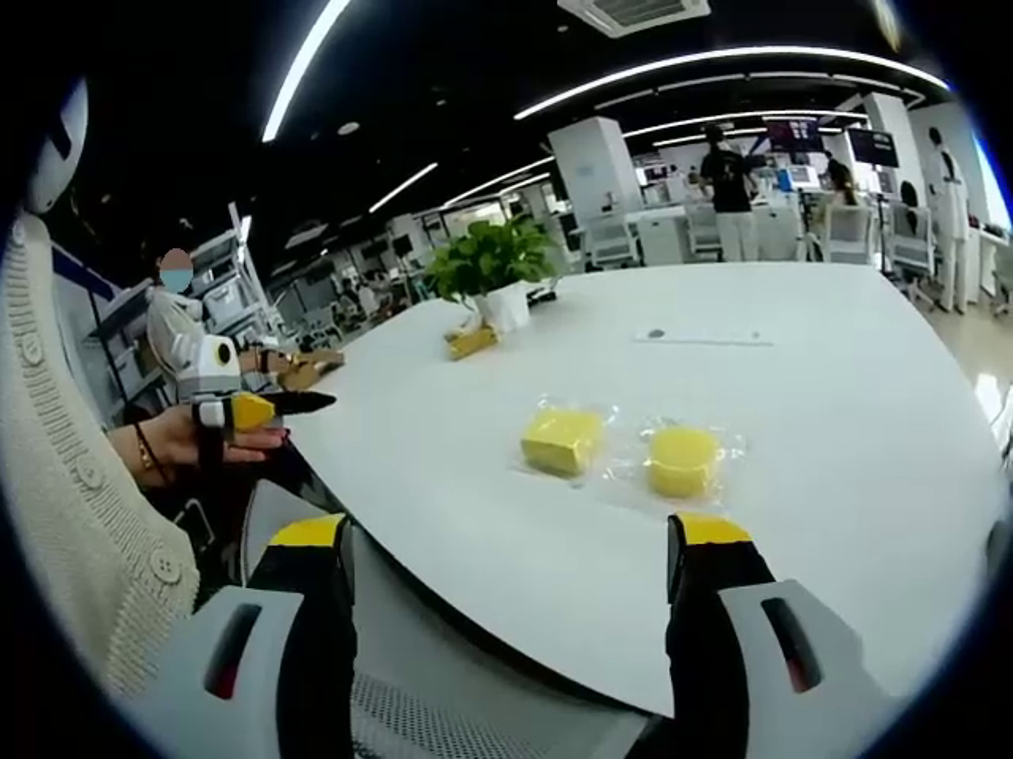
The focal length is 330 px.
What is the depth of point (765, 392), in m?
0.37
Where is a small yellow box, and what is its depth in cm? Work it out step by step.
Pixel: (561, 441)
Edge pixels: (523, 437), (597, 446)
Size in the image = sqrt((597 - 523)^2 + (446 - 437)^2) = 75 px
Physical size ≈ 9.5 cm
Distance = focal length * physical size / size in the image = 330 * 9.5 / 75 = 41.8 cm
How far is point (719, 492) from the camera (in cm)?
28.3
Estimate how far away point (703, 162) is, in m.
2.06
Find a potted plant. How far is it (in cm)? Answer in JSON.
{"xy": [486, 264], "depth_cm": 76.7}
